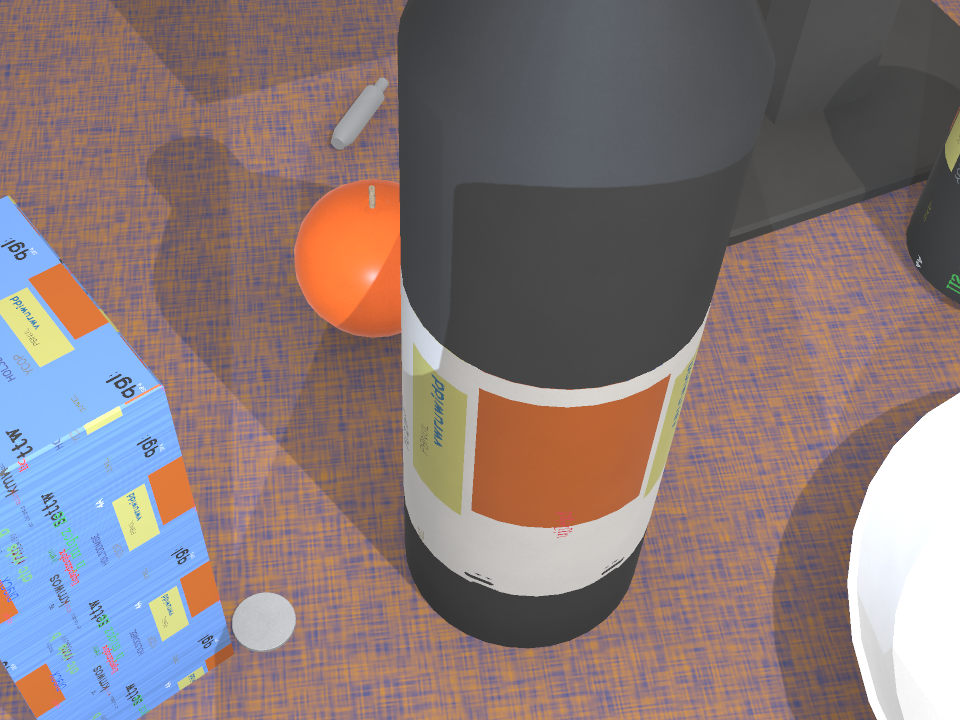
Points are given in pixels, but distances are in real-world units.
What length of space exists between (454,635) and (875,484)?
0.521ft

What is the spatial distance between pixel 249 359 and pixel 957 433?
11.08 inches

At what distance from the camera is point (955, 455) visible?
0.477 meters

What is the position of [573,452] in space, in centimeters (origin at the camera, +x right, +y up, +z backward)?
(2.6, -2.6, -35.2)

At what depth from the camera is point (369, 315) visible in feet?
1.639

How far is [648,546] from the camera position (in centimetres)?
47.8

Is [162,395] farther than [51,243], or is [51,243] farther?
[51,243]

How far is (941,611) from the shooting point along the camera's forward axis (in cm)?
46.1

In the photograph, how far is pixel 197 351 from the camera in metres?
0.526

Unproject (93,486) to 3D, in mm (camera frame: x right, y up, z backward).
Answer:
(-100, -33, -327)

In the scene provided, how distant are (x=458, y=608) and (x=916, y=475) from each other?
0.176 metres

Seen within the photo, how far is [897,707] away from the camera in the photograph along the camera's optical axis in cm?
43.0

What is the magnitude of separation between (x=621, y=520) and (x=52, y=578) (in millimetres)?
170

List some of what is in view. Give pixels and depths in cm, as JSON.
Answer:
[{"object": "plug", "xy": [359, 114], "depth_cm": 60.6}]

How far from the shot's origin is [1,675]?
43.6 cm

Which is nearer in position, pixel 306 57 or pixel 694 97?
pixel 694 97

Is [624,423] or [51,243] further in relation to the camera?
[51,243]

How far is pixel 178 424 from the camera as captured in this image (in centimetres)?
50.3
